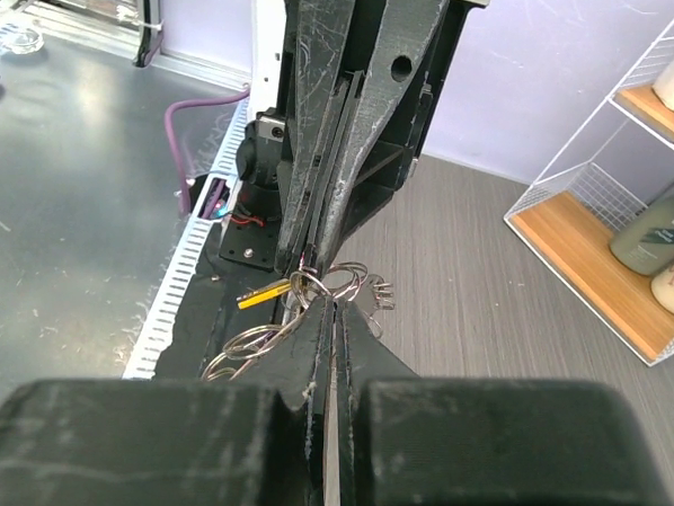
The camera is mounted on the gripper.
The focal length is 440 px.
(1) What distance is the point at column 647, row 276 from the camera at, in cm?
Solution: Approx. 71 cm.
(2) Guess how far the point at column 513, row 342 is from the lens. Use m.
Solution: Approx. 0.57 m.
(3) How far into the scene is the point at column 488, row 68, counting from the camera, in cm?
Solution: Approx. 71 cm.
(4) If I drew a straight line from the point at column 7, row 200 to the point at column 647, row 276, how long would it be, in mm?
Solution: Approx. 915 mm.
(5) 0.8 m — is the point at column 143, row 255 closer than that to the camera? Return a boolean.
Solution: True
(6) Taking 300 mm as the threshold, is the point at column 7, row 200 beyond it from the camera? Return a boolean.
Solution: True
